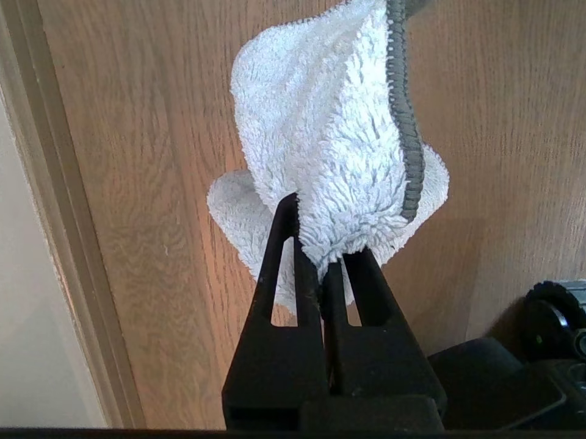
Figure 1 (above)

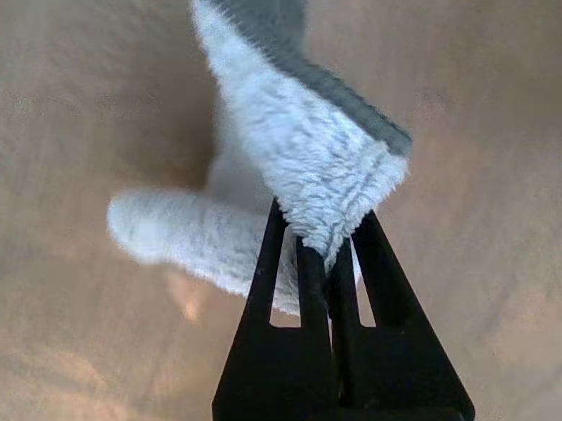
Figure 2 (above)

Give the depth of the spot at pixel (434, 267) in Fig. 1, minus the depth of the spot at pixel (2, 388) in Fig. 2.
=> 12.7 cm
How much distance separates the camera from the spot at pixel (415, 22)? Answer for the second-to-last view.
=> ~41.3 cm
